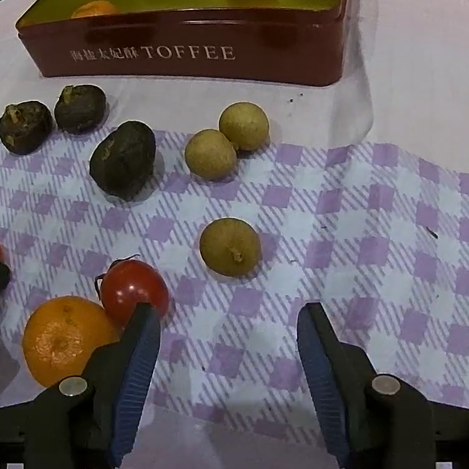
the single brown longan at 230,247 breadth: 25 millimetres
